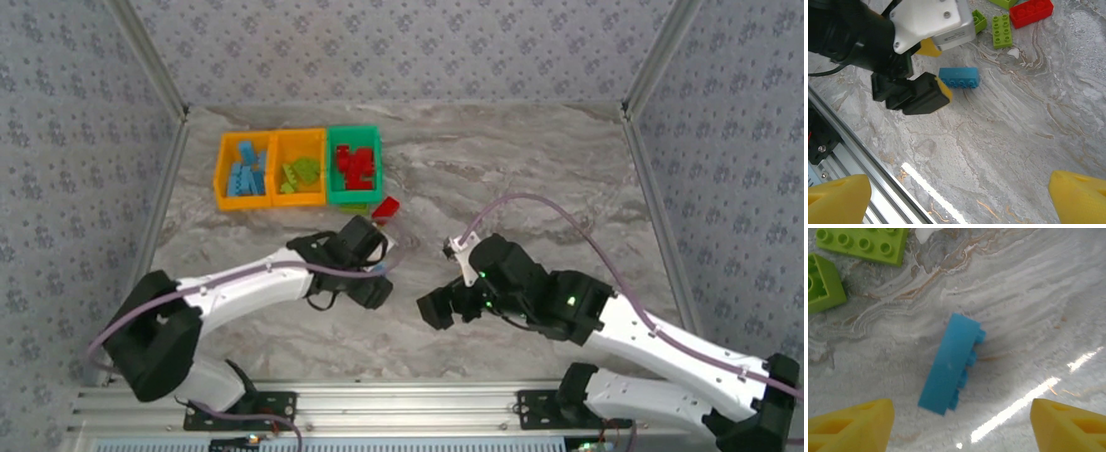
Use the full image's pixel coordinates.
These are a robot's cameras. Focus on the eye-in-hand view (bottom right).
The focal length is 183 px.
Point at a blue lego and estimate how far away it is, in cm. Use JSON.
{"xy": [953, 363], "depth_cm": 11.3}
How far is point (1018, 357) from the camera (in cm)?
14.3
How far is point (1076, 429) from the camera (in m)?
0.061
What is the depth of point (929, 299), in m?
0.144
